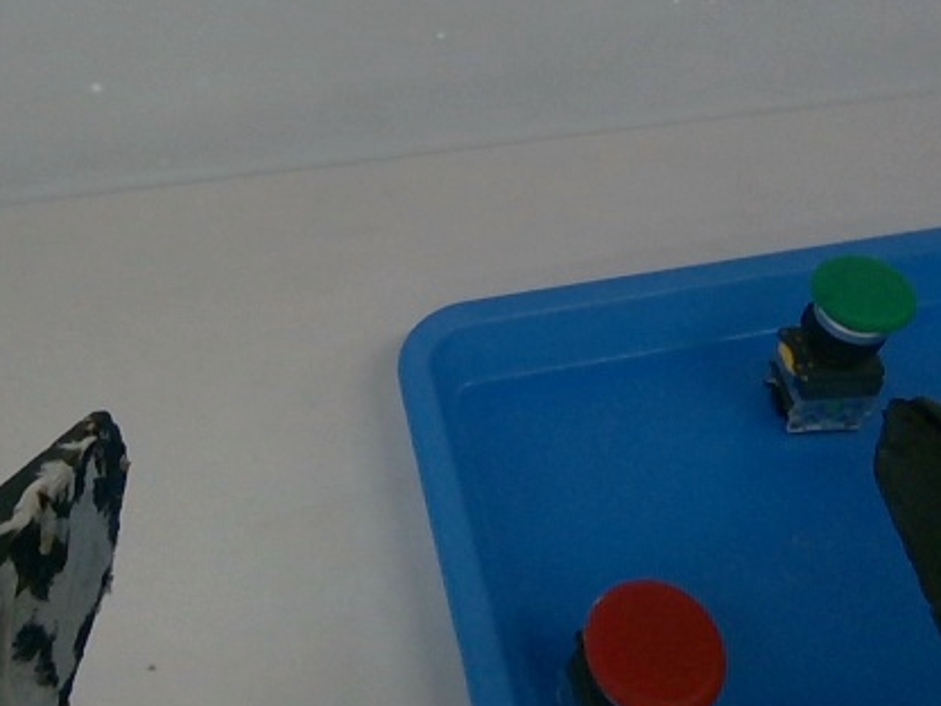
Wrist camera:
With the gripper as reference, the shallow blue tray sits to the right.
The distance from the fingertips to the red button is 7.2 inches.
The shallow blue tray is at a depth of 15.2 inches.
